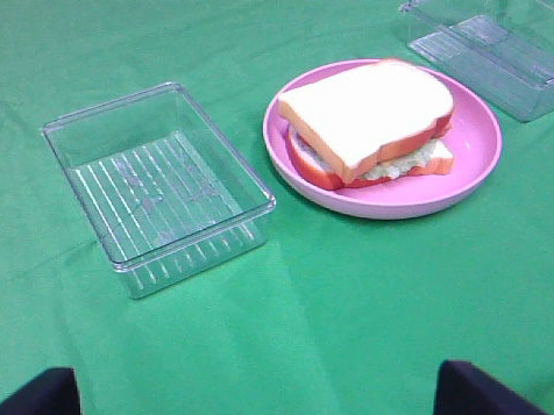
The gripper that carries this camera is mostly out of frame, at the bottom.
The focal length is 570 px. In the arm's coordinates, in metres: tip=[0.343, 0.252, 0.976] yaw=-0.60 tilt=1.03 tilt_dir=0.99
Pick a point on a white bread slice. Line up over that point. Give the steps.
White bread slice: at (375, 111)
Where the gripper would land: below the image
Error right in the image: about 0.103 m
Error up in the image: about 0.359 m
Image right, in the arm's axes = (cos(yaw), sin(yaw)) = (cos(-0.60), sin(-0.60)) = (0.825, -0.565)
Image up, in the arm's axes = (-sin(yaw), cos(yaw)) = (0.565, 0.825)
Move = error right * image right + error up * image up = 0.103 * (0.825, -0.565) + 0.359 * (0.565, 0.825) = (0.288, 0.238) m
New position = tip + move = (0.343, 0.252) + (0.288, 0.238) = (0.631, 0.490) m
Length of the move = sqrt(0.288^2 + 0.238^2) = 0.374 m
Lined up to begin with (within 0.02 m)? 0.374 >= 0.02, so no
